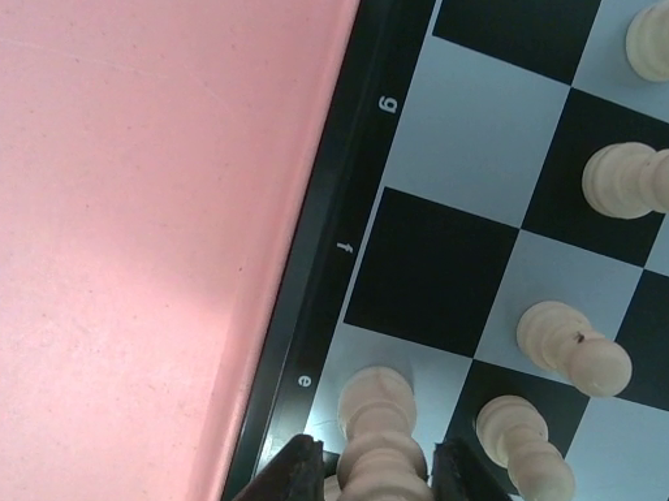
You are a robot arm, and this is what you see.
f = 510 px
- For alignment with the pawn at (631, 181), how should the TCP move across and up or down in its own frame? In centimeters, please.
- Go 4.8 cm to the right and 4.7 cm up.
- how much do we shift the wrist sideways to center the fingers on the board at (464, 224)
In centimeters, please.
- 1.7 cm to the right.
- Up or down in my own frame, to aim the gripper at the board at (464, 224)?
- Shift up.
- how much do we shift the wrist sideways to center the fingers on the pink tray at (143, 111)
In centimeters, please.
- 5.5 cm to the left.
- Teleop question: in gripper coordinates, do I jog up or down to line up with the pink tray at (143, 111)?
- The gripper should go up.
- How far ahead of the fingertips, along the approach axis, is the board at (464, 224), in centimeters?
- 3.6 cm.
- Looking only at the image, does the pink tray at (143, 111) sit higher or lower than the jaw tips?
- The pink tray at (143, 111) is higher in the image.
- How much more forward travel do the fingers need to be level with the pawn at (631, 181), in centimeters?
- Approximately 2.8 cm.
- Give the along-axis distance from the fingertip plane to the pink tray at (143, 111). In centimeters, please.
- It's 4.8 cm.
